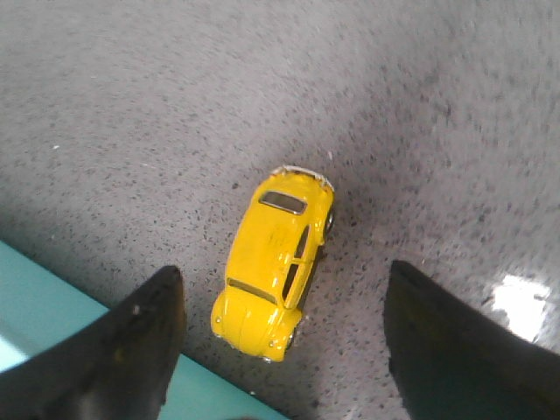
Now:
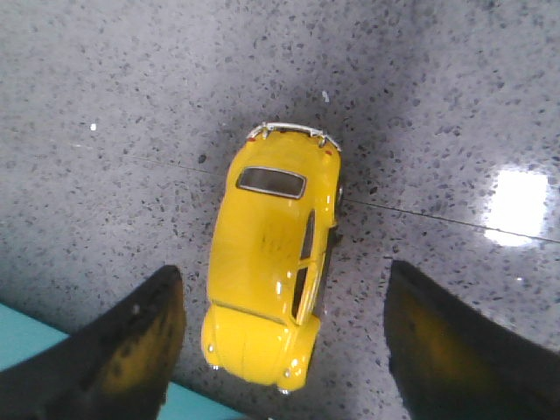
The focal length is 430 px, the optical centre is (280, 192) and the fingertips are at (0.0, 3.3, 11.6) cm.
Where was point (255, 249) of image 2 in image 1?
[265, 243]
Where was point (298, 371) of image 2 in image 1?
[280, 346]
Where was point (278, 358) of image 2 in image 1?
[267, 331]
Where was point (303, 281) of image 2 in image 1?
[293, 275]
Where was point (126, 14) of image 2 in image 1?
[201, 80]
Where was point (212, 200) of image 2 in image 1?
[236, 217]
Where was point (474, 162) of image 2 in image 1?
[426, 213]
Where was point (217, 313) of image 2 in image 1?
[228, 292]
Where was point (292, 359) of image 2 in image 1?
[276, 336]
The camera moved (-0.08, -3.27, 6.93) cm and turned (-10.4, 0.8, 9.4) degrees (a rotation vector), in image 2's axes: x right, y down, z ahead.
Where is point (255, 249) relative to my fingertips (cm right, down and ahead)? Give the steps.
In image 1: (265, 243)
Lens distortion: small
With the camera's turn undone = (265, 243) rotated by (10.4, -0.8, -9.4) degrees = (261, 167)
Parallax in y = 167 − 249 = -82 px
Pixels from centre = 167 − 192 = -25 px
Depth = (focal length × move down − pixels from centre × move ahead) / parallax = (430 × (-3.27) − (-25) × 6.93) / (-82) = (-1406.1 − (-173.25)) / (-82) = -1232.85 / (-82) = 15.0 cm
Right of the camera = (x − centre x) × depth / focal length = (255 − 280) × 15.0 / 430 = -0.9 cm
Down from the camera = (y − centre y) × depth / focal length = (249 − 192) × 15.0 / 430 = 2.0 cm
Offset = (right, down, depth) − fingertips = (-0.9, 2.0, 15.0) − (0.0, 3.3, 11.6) = (-0.9, -1.3, 3.4) cm
Is that point where the fingertips would close? no
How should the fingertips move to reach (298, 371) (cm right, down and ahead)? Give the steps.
In image 1: (280, 346)
Lens distortion: small
With the camera's turn undone = (280, 346) rotated by (10.4, -0.8, -9.4) degrees = (292, 261)
Parallax in y = 261 − 371 = -110 px
Pixels from centre = 261 − 192 = 69 px
Depth = (focal length × move down − pixels from centre × move ahead) / parallax = (430 × (-3.27) − 69 × 6.93) / (-110) = (-1406.1 − 478.17) / (-110) = -1884.27 / (-110) = 17.1 cm
Right of the camera = (x − centre x) × depth / focal length = (298 − 280) × 17.1 / 430 = 0.7 cm
Down from the camera = (y − centre y) × depth / focal length = (371 − 192) × 17.1 / 430 = 7.1 cm
Offset = (right, down, depth) − fingertips = (0.7, 7.1, 17.1) − (0.0, 3.3, 11.6) = (0.7, 3.8, 5.5) cm
Is that point where the fingertips would close? no
